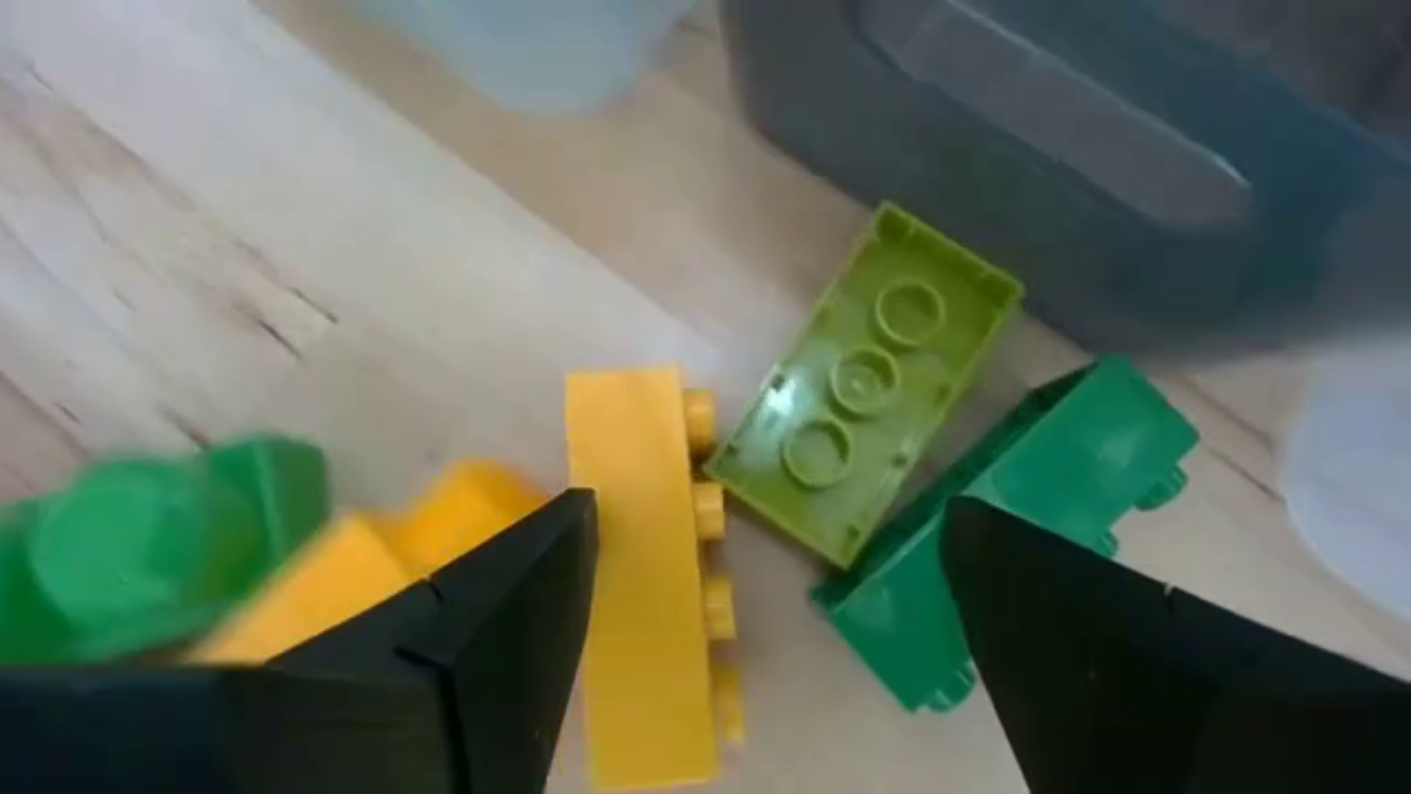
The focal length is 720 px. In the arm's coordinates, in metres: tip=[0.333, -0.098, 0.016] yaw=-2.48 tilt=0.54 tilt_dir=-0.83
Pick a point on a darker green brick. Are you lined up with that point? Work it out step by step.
Darker green brick: pixel (1041, 477)
Going straight down, the gripper lands at: (770, 524)
Offset right in the image ≈ 0.041 m
Offset up in the image ≈ 0.007 m
Image right, in the arm's axes = (cos(yaw), sin(yaw)) = (cos(-2.48), sin(-2.48)) = (-0.789, -0.614)
Image up, in the arm's axes = (-sin(yaw), cos(yaw)) = (0.614, -0.789)
Move = offset right · image right + offset up · image up = 0.041 · (-0.789, -0.614) + 0.007 · (0.614, -0.789) = (-0.028, -0.031) m
Target = tip + move = (0.333, -0.098) + (-0.028, -0.031) = (0.305, -0.129) m
Length of the move = √((-0.028)² + (-0.031)²) = 0.042 m
Lined up (within 0.02 m)? 0.042 ≥ 0.02, so no
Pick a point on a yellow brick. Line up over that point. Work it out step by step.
Yellow brick: pixel (642, 578)
Going straight down, the gripper lands at: (770, 524)
Offset right in the image ≈ -0.020 m
Offset up in the image ≈ -0.008 m
Image right, in the arm's axes = (cos(yaw), sin(yaw)) = (cos(-2.48), sin(-2.48)) = (-0.789, -0.614)
Image up, in the arm's axes = (-sin(yaw), cos(yaw)) = (0.614, -0.789)
Move = offset right · image right + offset up · image up = -0.020 · (-0.789, -0.614) + (-0.008) · (0.614, -0.789) = (0.011, 0.019) m
Target = tip + move = (0.333, -0.098) + (0.011, 0.019) = (0.344, -0.079) m
Length of the move = √(0.011² + 0.019²) = 0.022 m
Lined up before the move (within 0.02 m)? 0.022 ≥ 0.02, so no
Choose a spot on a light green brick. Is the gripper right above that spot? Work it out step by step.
Light green brick: pixel (876, 380)
Going straight down, the gripper lands at: (770, 524)
Offset right in the image ≈ 0.019 m
Offset up in the image ≈ 0.027 m
Image right, in the arm's axes = (cos(yaw), sin(yaw)) = (cos(-2.48), sin(-2.48)) = (-0.789, -0.614)
Image up, in the arm's axes = (-sin(yaw), cos(yaw)) = (0.614, -0.789)
Move = offset right · image right + offset up · image up = 0.019 · (-0.789, -0.614) + 0.027 · (0.614, -0.789) = (0.002, -0.033) m
Target = tip + move = (0.333, -0.098) + (0.002, -0.033) = (0.335, -0.131) m
Length of the move = √(0.002² + (-0.033)²) = 0.033 m
Lined up (within 0.02 m)? 0.033 ≥ 0.02, so no
